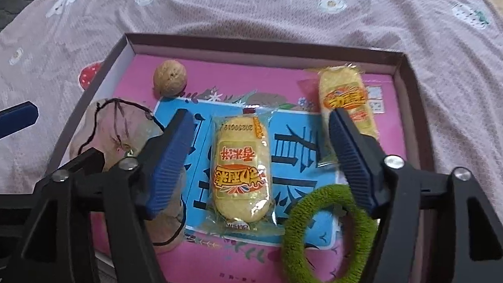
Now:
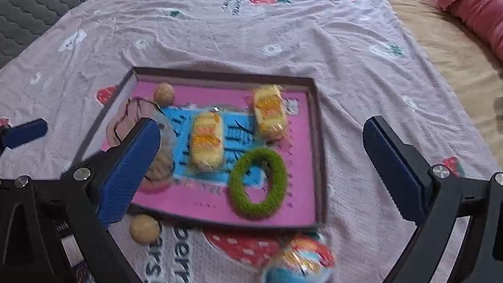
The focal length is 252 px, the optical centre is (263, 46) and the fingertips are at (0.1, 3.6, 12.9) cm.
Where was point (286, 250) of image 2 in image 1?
out of view
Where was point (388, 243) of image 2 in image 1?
out of view
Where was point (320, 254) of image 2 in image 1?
out of view
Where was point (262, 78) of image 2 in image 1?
[326, 50]
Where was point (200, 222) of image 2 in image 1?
out of view
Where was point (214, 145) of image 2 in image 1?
[254, 172]
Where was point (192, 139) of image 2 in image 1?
[215, 159]
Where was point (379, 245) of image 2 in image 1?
out of view
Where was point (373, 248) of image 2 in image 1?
out of view
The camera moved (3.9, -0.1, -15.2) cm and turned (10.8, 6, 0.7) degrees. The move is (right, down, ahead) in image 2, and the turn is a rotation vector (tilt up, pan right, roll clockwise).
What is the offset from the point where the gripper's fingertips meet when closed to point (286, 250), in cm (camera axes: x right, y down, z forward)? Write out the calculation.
In image 1: out of view, so can't triangulate
Depth by eye ≈ 16.3 cm
Right of the camera ≈ 2.0 cm
Down from the camera ≈ 17.3 cm
Offset = (right, down, depth) − fingertips = (2.0, 17.3, 16.3) − (0.1, 3.6, 12.9) = (1.9, 13.7, 3.4) cm
Would the fingertips close on that exact spot? no
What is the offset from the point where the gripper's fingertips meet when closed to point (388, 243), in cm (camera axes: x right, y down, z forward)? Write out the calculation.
In image 1: out of view, so can't triangulate
Depth by eye ≈ 17.8 cm
Right of the camera ≈ 13.1 cm
Down from the camera ≈ 20.5 cm
Offset = (right, down, depth) − fingertips = (13.1, 20.5, 17.8) − (0.1, 3.6, 12.9) = (13.0, 16.9, 4.9) cm
Would the fingertips close on that exact spot? no
